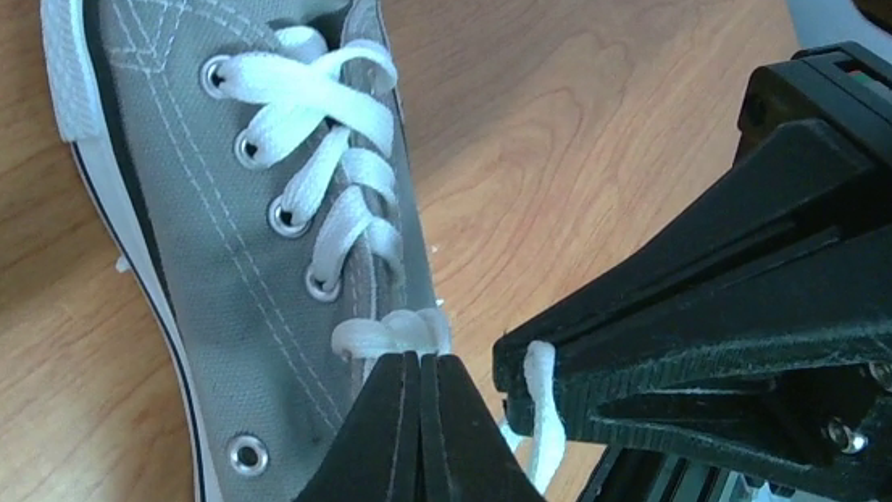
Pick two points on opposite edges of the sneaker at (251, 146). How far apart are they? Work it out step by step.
True size ≈ 7.4 cm
Edge pixels: (94, 200), (396, 98)
Size in pixels = √((396 − 94)² + (200 − 98)²) = 319 px
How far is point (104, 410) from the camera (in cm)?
14.8
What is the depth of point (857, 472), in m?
0.119
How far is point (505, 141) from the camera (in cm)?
26.1
